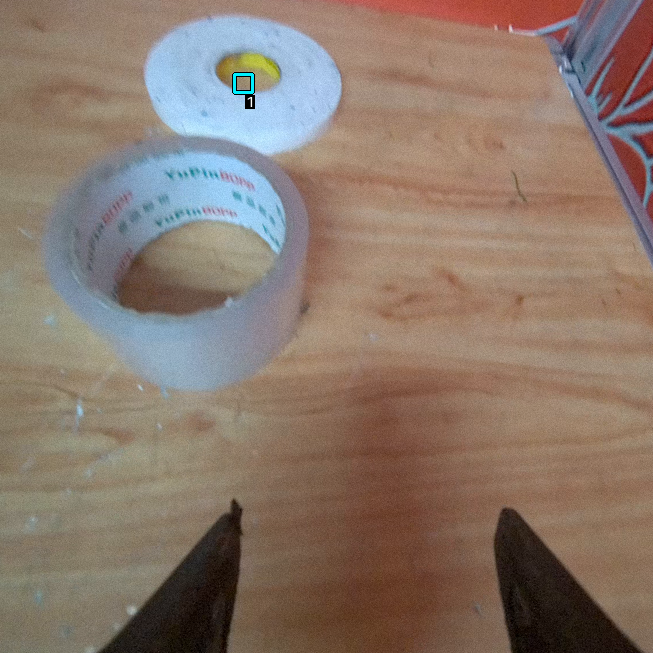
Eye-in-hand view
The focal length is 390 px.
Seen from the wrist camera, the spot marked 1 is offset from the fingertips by 3.5 inches left.
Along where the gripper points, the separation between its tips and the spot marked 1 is 9.3 inches.
